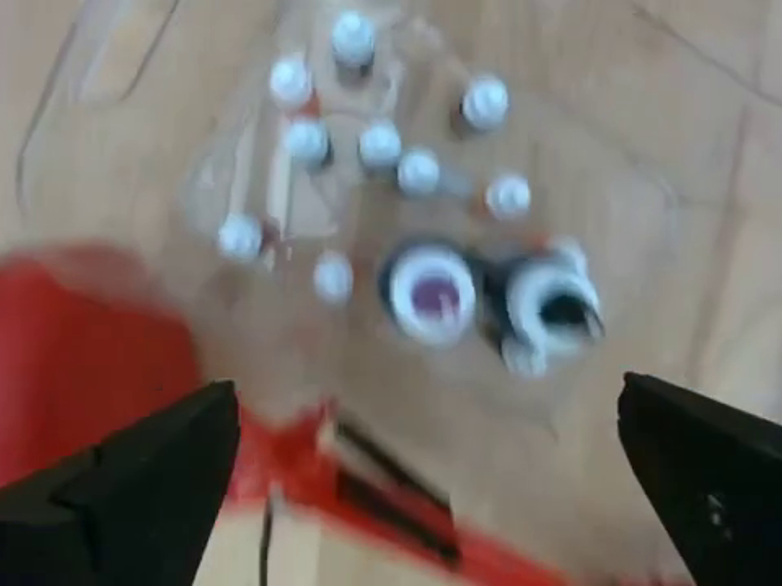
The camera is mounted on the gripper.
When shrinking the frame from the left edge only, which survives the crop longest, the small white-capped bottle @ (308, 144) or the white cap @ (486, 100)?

the white cap

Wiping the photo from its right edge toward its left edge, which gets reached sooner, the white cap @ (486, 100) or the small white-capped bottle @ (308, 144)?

the white cap

